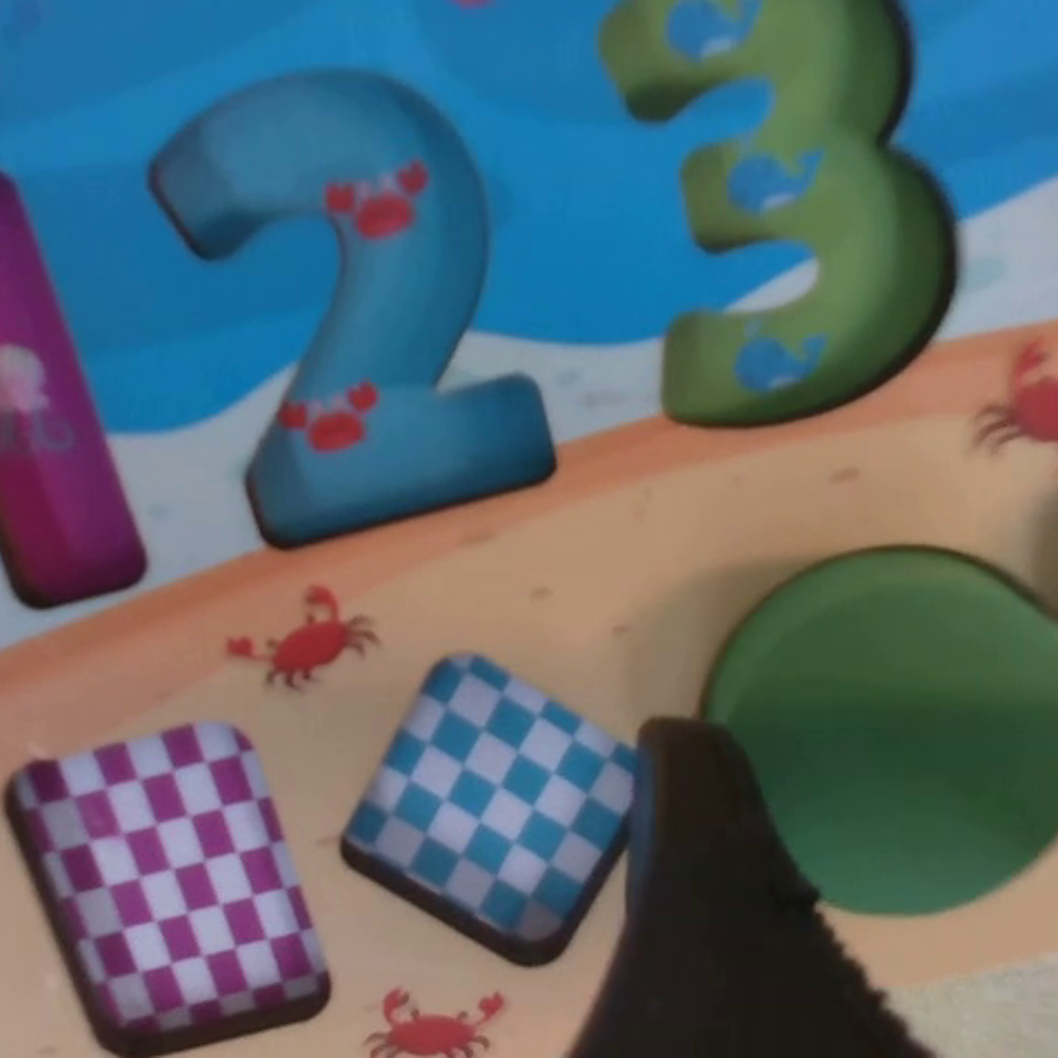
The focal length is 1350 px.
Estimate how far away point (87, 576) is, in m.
0.122
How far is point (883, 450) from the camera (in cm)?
11.7
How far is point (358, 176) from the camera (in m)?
0.114
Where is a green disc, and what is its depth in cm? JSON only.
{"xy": [907, 732], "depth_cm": 11.6}
